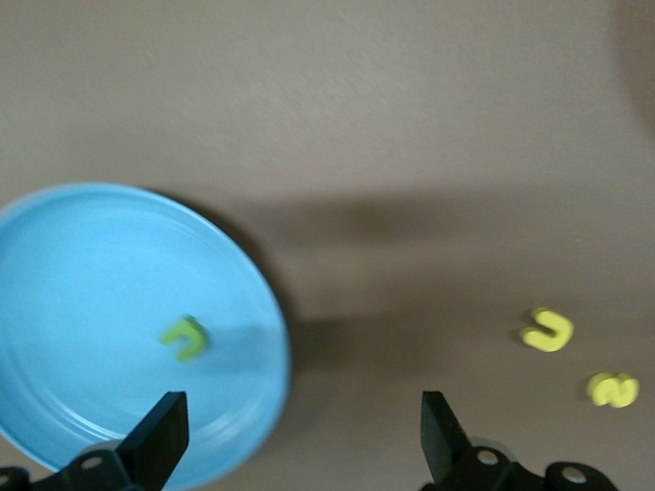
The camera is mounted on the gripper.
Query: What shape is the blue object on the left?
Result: It is round.
Query: Give an estimate of the distance between the green arch letter near (188, 335) and the spot at pixel (619, 115).
Result: My estimate is 28.1 cm.
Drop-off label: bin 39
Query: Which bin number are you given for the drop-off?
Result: Bin 39
Query: 50 cm — is the green arch letter near (188, 335) closer than that to the camera?
Result: yes
Query: Say the depth of the spot at pixel (436, 219).
Result: Roughly 23.5 cm.
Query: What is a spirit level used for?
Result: It is used to check whether a surface is perfectly horizontal or vertical.
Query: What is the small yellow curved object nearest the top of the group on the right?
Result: It looks like a yellow letter J.
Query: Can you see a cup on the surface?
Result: No, there isn't one.
